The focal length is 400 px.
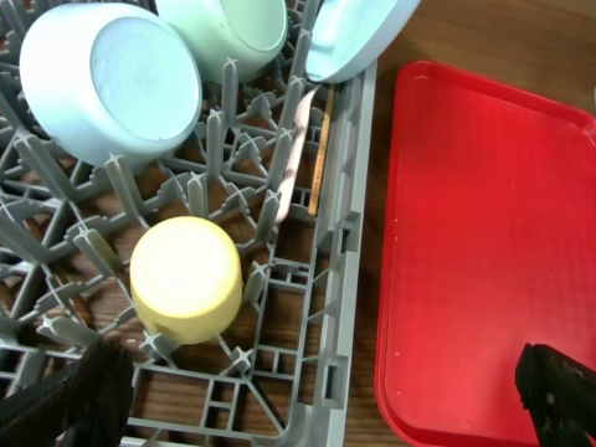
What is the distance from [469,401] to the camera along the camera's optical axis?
0.335 m

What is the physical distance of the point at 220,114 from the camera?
28.8 cm

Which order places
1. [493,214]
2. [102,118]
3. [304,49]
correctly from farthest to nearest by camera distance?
[493,214] > [304,49] > [102,118]

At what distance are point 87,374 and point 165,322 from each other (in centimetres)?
13.7

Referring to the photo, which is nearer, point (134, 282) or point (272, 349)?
point (134, 282)

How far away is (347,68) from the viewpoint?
30.8cm

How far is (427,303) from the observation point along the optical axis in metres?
0.362

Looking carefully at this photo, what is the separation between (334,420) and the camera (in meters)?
0.219

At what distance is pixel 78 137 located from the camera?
26.7cm

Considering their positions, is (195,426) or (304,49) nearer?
(195,426)

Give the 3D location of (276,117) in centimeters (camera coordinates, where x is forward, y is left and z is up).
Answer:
(39.8, 2.1, 10.4)

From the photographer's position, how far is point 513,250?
0.402 metres

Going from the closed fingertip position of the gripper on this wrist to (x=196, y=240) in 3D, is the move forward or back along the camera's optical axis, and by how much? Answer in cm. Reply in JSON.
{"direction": "forward", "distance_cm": 12.9}

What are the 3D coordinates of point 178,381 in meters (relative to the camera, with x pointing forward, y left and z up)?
(0.295, 0.085, -0.114)

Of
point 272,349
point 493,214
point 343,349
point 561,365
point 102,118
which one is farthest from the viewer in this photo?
point 493,214

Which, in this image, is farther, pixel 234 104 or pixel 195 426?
pixel 234 104

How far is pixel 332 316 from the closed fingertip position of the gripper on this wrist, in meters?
0.183

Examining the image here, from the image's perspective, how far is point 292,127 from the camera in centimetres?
36.5

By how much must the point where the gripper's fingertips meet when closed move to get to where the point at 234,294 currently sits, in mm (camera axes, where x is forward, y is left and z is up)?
(133, 42, -6)

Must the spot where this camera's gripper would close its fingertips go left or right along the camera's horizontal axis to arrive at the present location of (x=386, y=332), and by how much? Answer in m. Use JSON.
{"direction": "right", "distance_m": 0.070}

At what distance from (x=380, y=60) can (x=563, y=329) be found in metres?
0.353

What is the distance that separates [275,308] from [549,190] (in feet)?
1.130

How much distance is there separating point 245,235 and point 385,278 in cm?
13.1

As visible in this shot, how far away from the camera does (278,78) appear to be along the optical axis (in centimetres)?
39.9

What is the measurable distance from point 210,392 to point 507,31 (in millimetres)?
581

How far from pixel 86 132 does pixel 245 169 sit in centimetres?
13.7

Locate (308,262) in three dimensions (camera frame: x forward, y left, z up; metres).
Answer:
(0.352, -0.010, -0.034)
